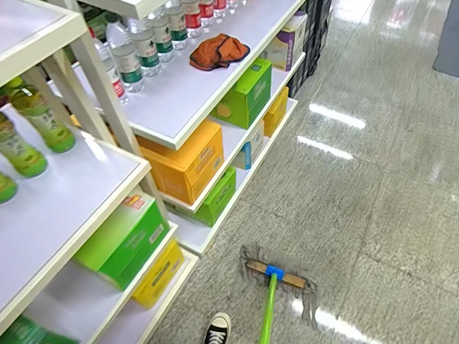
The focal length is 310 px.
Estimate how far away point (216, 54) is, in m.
1.036
